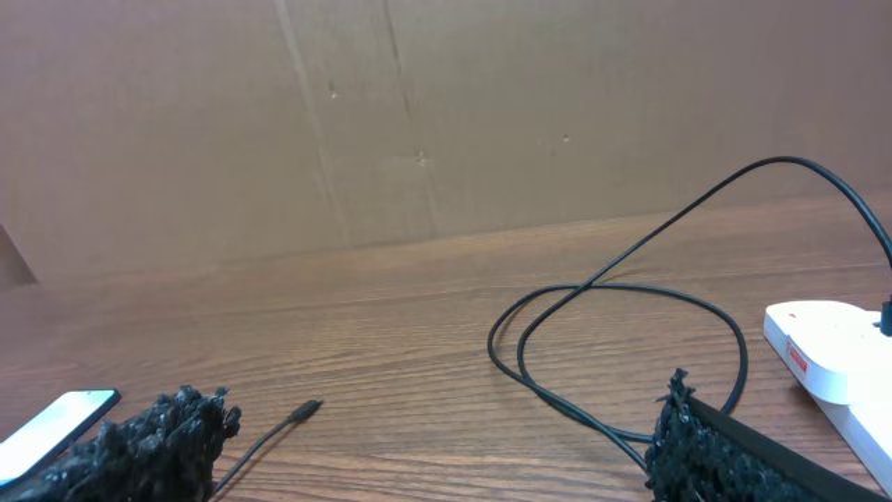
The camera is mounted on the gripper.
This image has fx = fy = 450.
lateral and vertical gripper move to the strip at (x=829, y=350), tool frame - 9 inches right, then 4 inches down
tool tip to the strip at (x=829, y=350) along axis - 6 inches
